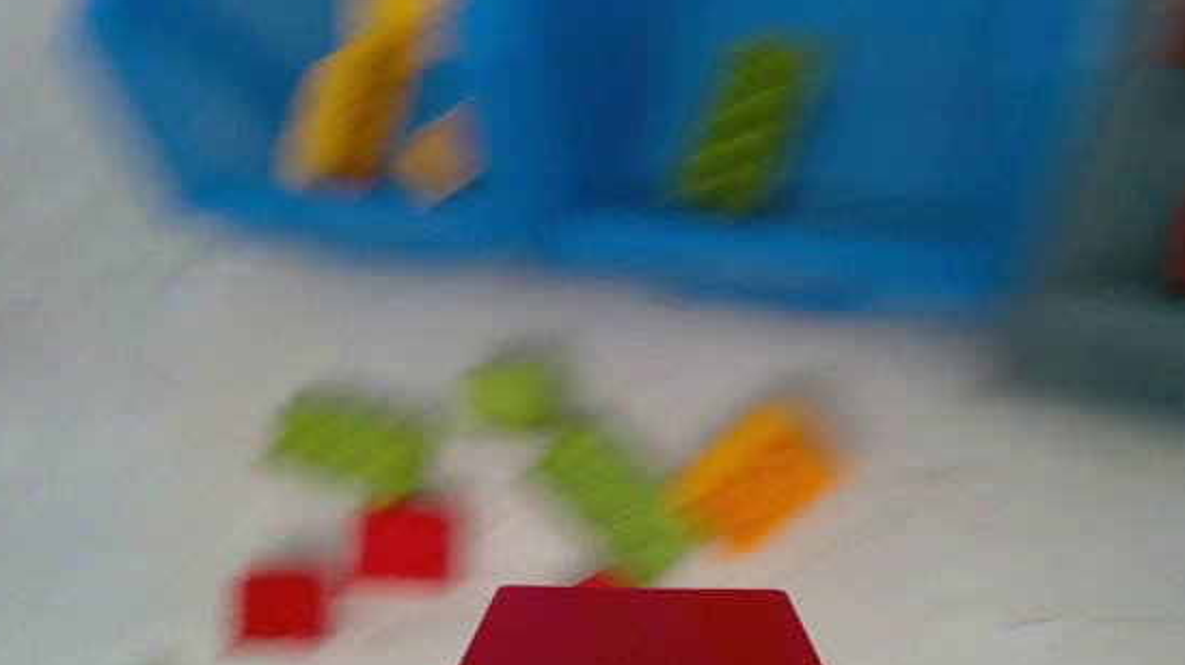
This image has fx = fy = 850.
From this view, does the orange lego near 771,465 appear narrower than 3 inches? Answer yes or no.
yes

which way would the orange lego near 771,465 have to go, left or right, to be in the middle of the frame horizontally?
left

